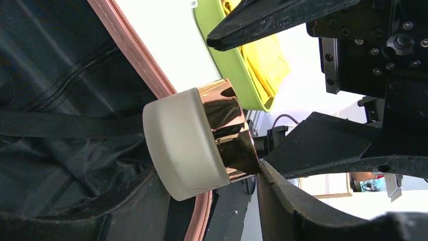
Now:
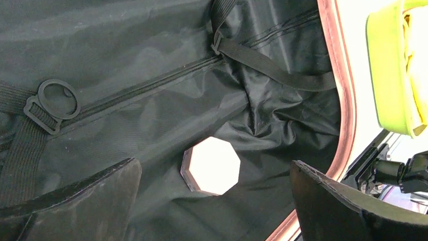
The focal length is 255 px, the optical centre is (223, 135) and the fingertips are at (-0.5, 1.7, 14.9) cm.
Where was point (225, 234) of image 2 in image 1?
out of view
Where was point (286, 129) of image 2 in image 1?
[140, 171]
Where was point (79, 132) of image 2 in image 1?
out of view
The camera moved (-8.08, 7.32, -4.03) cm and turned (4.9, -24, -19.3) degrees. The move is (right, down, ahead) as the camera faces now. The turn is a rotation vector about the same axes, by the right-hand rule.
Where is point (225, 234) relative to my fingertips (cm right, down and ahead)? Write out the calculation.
In image 1: out of view, so can't triangulate
Estimated depth ≈ 27.2 cm
Right of the camera = (x - centre x) * depth / focal length = (225 - 223) * 27.2 / 255 = 0.2 cm
Down from the camera = (y - centre y) * depth / focal length = (234 - 135) * 27.2 / 255 = 10.6 cm
From the fingertips = (right, down, depth) - fingertips = (0.2, 10.6, 27.2) - (-0.5, 1.7, 14.9) = (0.7, 8.9, 12.3) cm
Between the fingers? no
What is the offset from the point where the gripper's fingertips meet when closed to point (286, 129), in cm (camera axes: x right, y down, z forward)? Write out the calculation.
In image 1: (140, 171)
Lens distortion: small
Without the rotation = (140, 171) rotated by (-4.9, 24, 19.3) degrees = (237, 180)
Shift in y = 180 - 129 = 51 px
Pixels from centre = 180 - 135 = 45 px
Depth = (focal length * move down - pixels from centre * move ahead) / shift = (255 * 7.32 - 45 * (-4.03)) / 51 = (1866.6 - (-181.35)) / 51 = 2047.95 / 51 = 40.2 cm
Right of the camera ≈ 10.1 cm
Down from the camera ≈ -0.9 cm
From the fingertips = (right, down, depth) - fingertips = (10.1, -0.9, 40.2) - (-0.5, 1.7, 14.9) = (10.6, -2.6, 25.3) cm
Between the fingers? no
